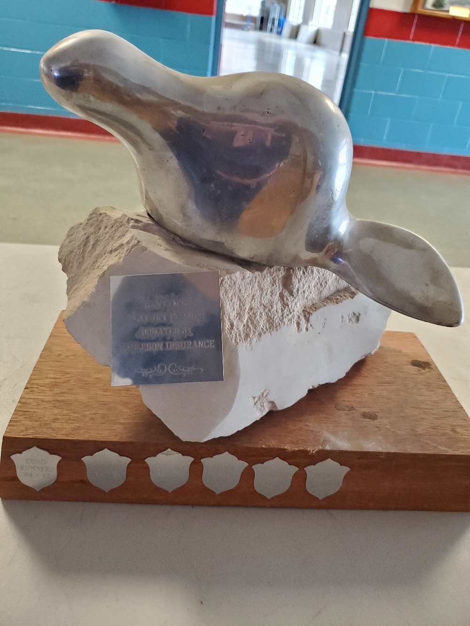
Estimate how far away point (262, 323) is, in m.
0.281
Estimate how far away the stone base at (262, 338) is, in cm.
33.6
